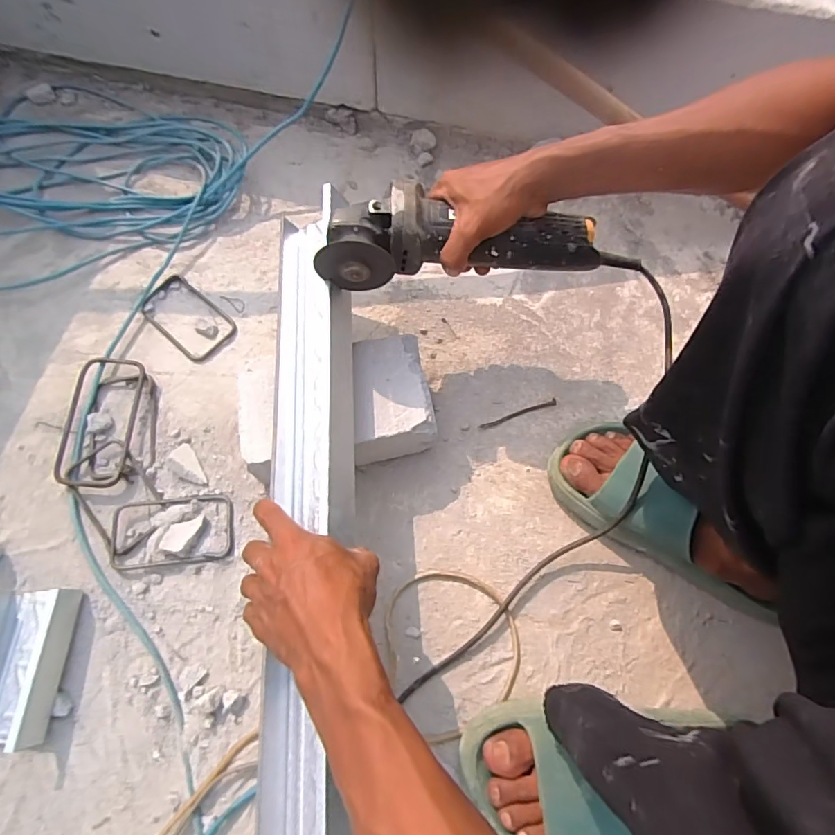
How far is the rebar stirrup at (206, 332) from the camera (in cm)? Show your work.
Endpoints: (155, 289), (221, 349)
True size ≈ 11.3 cm
Apparent size = √((221 − 155)² + (349 − 289)²) = 89 px
Focal length ≈ 490 px
Distance from the camera = focal length × true size ÷ apparent size = 490 × 11.3 ÷ 89 = 62.2 cm
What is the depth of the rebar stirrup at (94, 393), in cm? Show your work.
Endpoints: (117, 358), (88, 489)
True size ≈ 15.1 cm
Apparent size = √((117 − 88)² + (489 − 358)²) = 134 px
Distance from the camera = focal length × true size ÷ apparent size = 490 × 15.1 ÷ 134 = 55.2 cm
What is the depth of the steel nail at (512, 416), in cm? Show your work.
Endpoints: (477, 428), (556, 401)
True size ≈ 10.0 cm
Apparent size = √((556 − 477)² + (428 − 401)²) = 83 px
Distance from the camera = focal length × true size ÷ apparent size = 490 × 10.0 ÷ 83 = 59.0 cm
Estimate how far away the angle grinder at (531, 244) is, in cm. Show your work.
Endpoints: (325, 281), (634, 260)
True size ≈ 30.6 cm
Apparent size = √((634 − 325)² + (281 − 260)²) = 310 px
Distance from the camera = focal length × true size ÷ apparent size = 490 × 30.6 ÷ 310 = 48.4 cm
